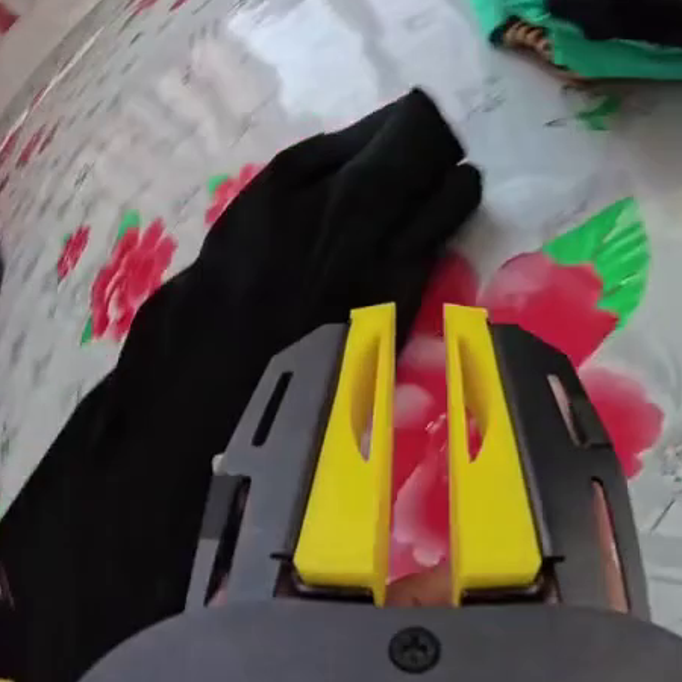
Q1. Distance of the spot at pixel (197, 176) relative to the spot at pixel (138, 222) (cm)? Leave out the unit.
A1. 9.8

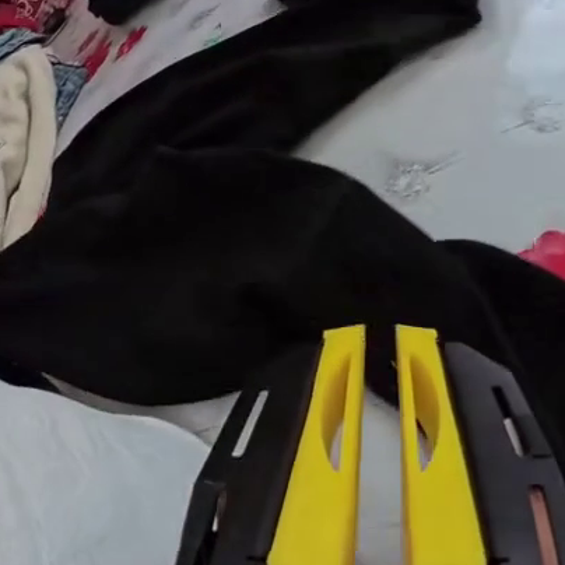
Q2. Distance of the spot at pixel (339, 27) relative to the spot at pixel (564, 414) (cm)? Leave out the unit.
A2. 41.6

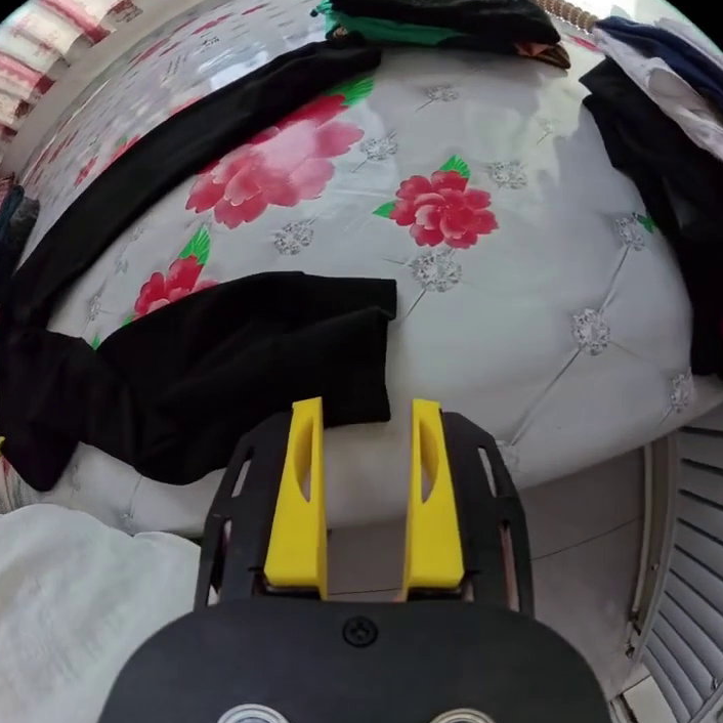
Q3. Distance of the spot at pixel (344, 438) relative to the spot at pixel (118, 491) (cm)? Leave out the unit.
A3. 28.6

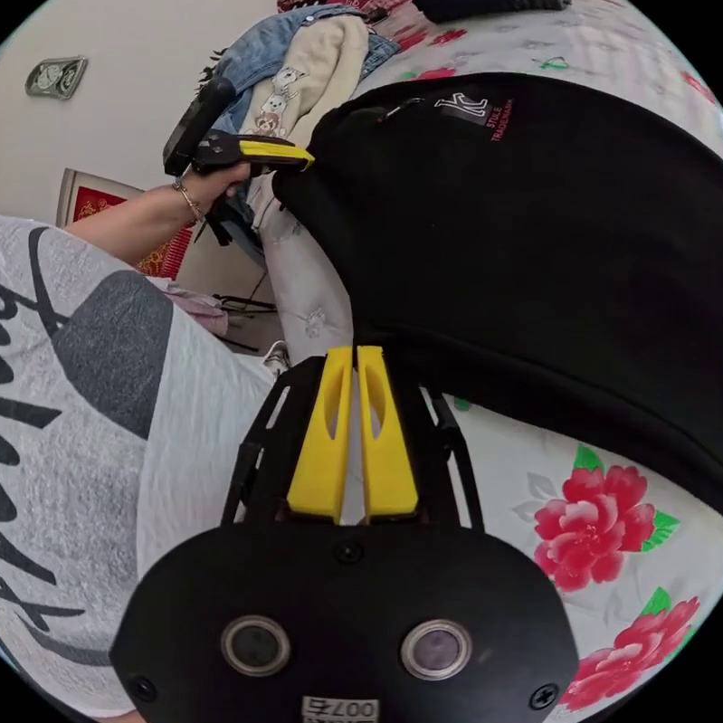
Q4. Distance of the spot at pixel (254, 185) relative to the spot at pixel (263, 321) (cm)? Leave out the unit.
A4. 165.1

